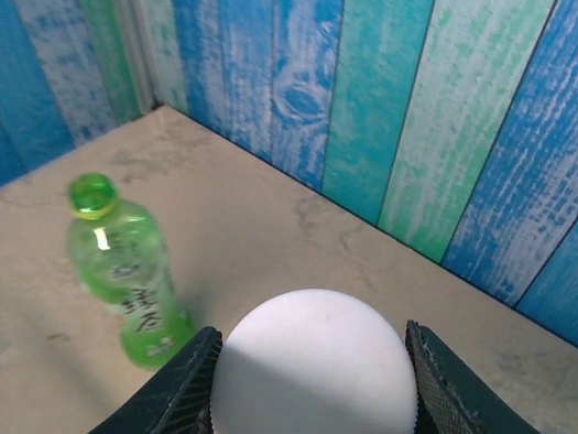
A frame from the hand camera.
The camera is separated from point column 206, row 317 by 0.46 metres.
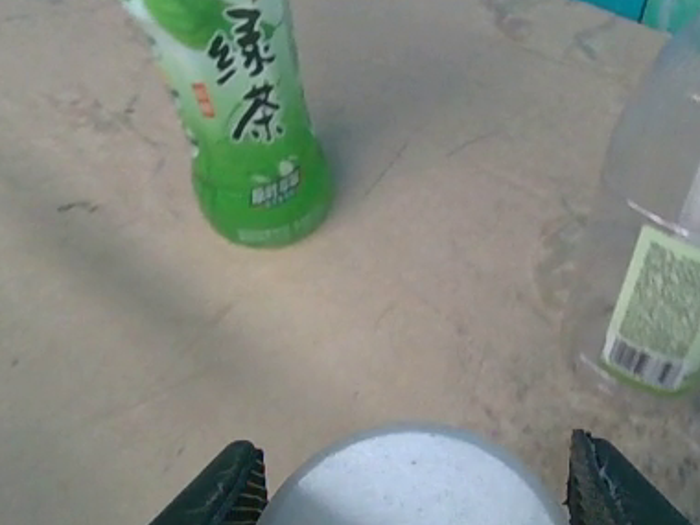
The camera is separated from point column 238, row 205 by 0.35 metres.
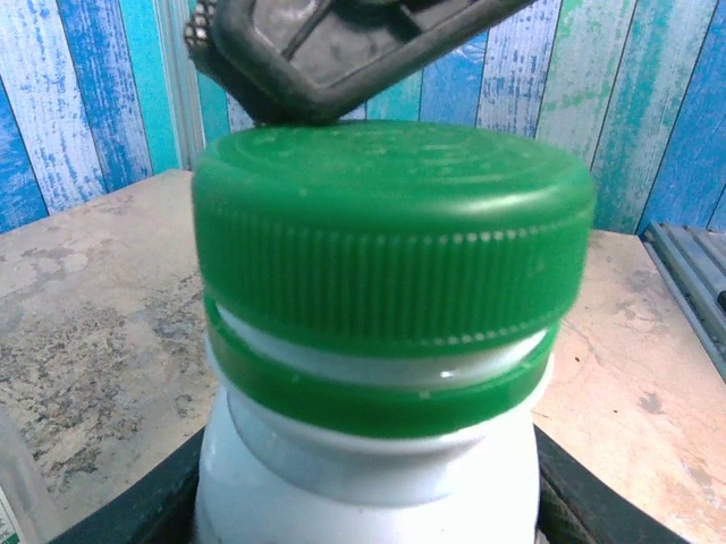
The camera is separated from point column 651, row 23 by 0.51 metres.
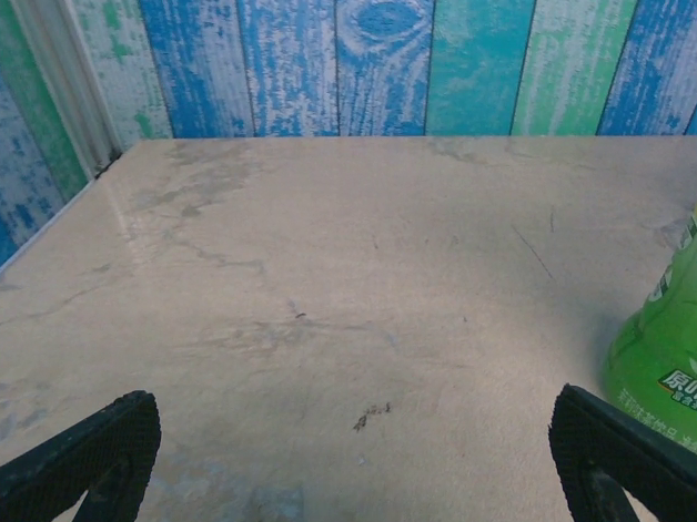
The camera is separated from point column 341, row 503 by 0.18 metres.
